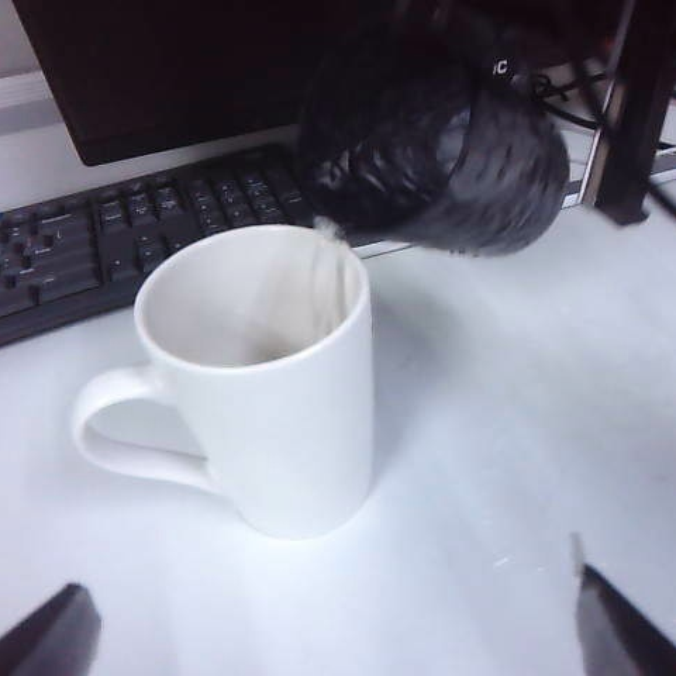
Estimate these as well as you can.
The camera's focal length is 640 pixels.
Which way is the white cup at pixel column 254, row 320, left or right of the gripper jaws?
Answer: left
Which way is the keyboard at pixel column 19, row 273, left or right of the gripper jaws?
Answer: left
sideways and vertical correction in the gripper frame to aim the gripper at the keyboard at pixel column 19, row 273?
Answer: 232 millimeters left; 82 millimeters down
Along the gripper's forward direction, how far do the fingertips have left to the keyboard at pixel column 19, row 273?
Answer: 312 millimeters
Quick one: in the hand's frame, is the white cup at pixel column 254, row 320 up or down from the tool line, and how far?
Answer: 49 millimeters down
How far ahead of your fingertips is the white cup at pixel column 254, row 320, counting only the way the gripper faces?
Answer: 185 millimeters
